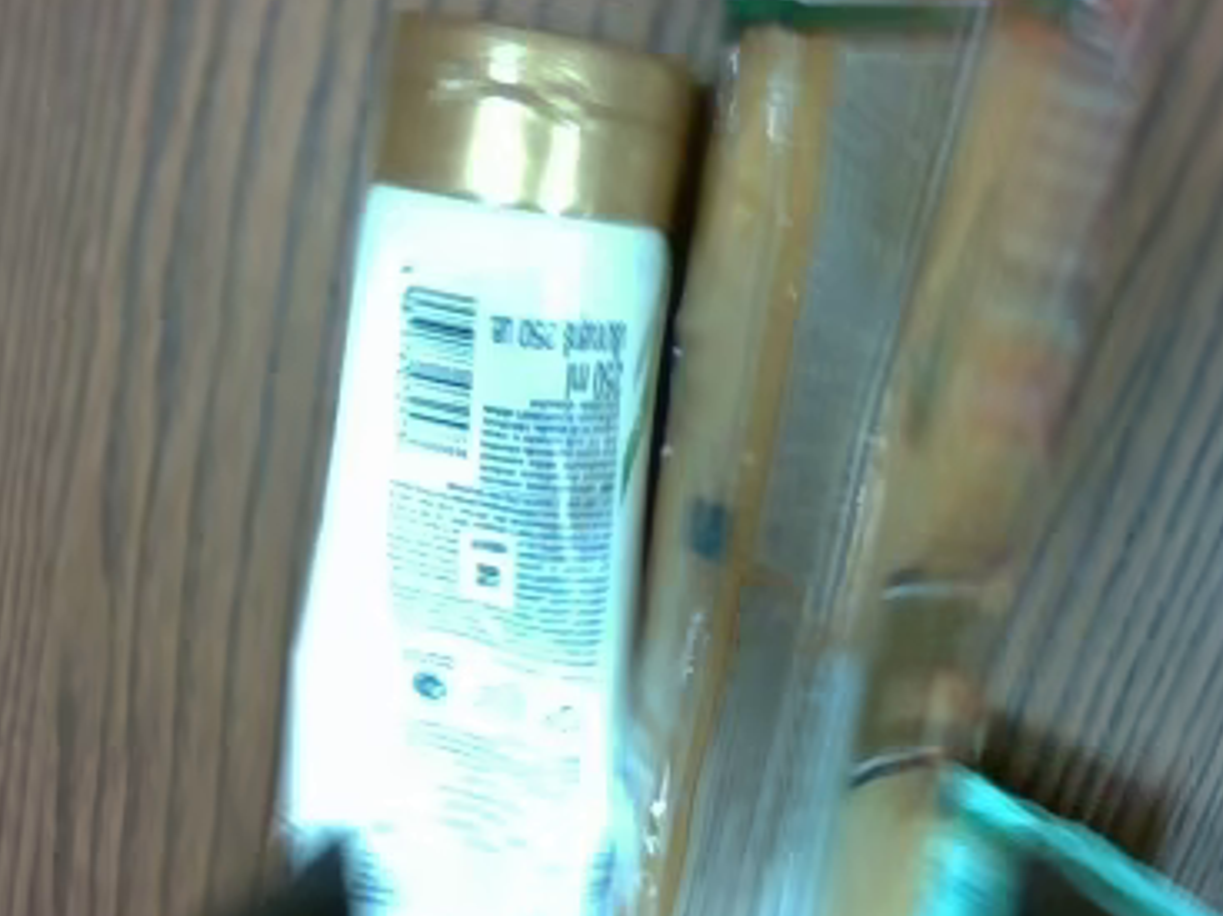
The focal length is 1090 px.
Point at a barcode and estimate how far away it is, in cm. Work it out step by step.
Pixel: (438, 311)
Endpoints: (432, 449), (440, 290)
Apparent size = √((440 − 432)² + (449 − 290)²) = 159 px
Actual size ≈ 2.4 cm
Distance from the camera = focal length × actual size / apparent size = 1090 × 2.4 / 159 = 16.5 cm
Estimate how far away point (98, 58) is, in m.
0.206
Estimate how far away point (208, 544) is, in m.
0.225
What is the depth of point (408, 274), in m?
0.162
